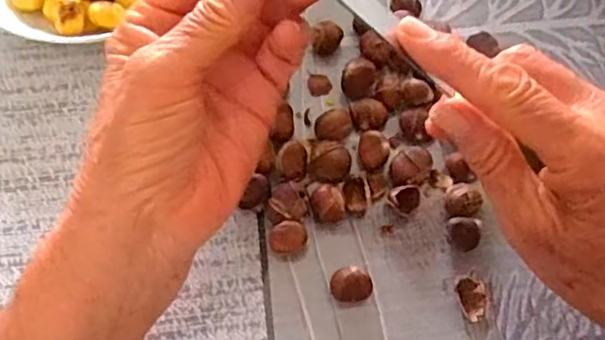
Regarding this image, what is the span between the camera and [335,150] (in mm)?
339

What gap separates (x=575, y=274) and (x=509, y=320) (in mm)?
87

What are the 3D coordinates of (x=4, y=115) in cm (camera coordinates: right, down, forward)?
(-18.3, -3.3, 36.1)

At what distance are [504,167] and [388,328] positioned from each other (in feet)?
0.390

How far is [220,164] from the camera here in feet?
0.823

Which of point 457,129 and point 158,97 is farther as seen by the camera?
point 457,129

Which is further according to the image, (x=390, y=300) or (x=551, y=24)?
(x=551, y=24)

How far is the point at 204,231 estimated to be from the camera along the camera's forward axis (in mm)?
248

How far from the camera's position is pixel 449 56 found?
226mm

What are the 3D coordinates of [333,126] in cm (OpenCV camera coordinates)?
(1.8, -2.6, 34.9)

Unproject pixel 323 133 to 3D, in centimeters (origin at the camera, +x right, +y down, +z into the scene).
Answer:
(1.2, -2.2, 35.1)

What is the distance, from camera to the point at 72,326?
0.238 meters

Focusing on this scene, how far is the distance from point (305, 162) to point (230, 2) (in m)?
0.135

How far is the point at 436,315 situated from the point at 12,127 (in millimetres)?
273

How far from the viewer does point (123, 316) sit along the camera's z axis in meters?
0.249

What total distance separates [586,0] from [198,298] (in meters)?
0.315

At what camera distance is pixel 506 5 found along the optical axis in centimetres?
39.3

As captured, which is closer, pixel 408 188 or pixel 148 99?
pixel 148 99

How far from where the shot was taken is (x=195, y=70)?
0.220m

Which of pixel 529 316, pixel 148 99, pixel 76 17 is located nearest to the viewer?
pixel 148 99

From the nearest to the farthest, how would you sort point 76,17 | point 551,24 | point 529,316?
point 529,316, point 76,17, point 551,24

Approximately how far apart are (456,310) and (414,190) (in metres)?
0.068

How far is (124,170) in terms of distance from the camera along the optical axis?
22.1cm
